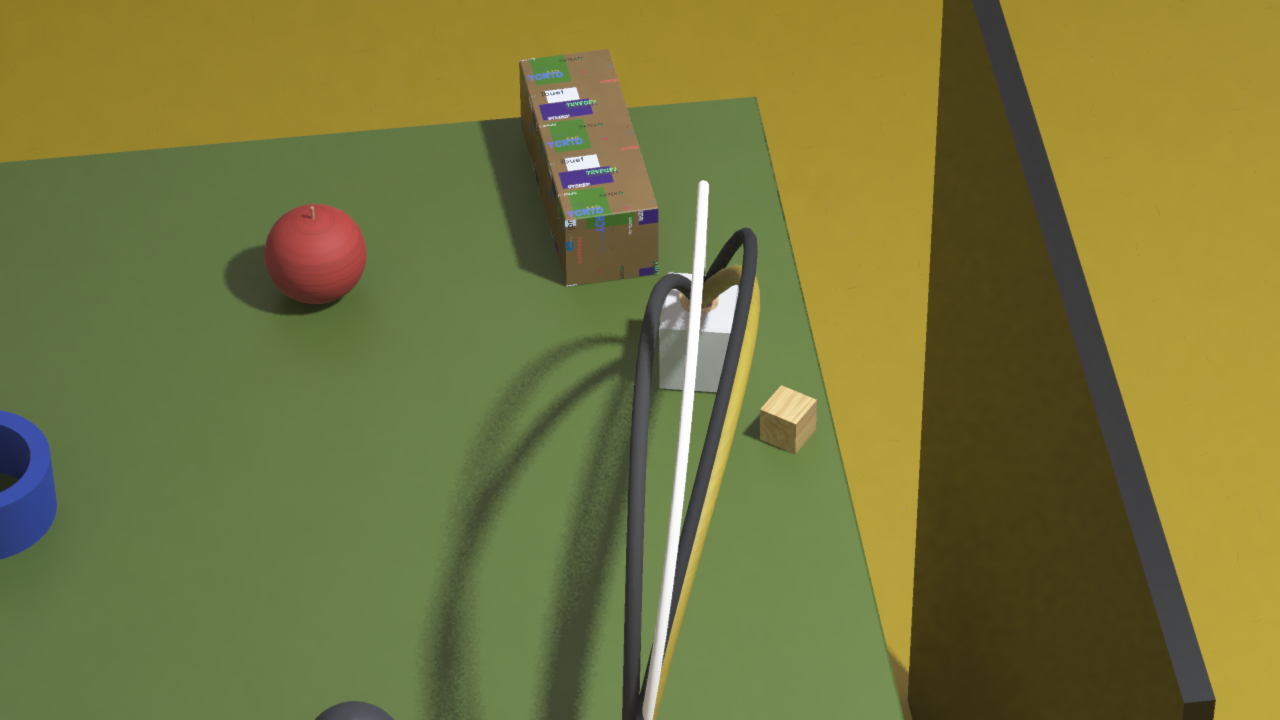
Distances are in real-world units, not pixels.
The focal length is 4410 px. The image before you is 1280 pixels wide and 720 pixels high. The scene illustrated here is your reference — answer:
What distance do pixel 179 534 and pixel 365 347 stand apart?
8.85 inches

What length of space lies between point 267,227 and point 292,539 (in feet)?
1.085

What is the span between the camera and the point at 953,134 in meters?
3.370

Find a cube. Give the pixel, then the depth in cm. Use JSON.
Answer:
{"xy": [788, 419], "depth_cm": 307.6}

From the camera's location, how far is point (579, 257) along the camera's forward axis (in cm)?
320.7

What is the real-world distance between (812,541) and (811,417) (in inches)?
4.21

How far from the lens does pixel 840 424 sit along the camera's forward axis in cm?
414.7

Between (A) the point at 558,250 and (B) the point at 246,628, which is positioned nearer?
(B) the point at 246,628

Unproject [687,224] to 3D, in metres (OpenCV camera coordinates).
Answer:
(0.035, -0.101, 3.275)

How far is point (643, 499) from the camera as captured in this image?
9.006ft

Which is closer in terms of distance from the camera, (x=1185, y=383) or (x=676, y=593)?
(x=676, y=593)

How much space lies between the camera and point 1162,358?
421.2 cm

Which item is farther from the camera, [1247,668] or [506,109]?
[506,109]

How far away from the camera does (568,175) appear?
3.217 meters

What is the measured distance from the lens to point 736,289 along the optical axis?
3.131 m

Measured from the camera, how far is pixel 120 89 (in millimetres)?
4523

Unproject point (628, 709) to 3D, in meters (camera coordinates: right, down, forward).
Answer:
(-0.007, 0.218, 2.753)

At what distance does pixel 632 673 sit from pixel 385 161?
70.8 centimetres
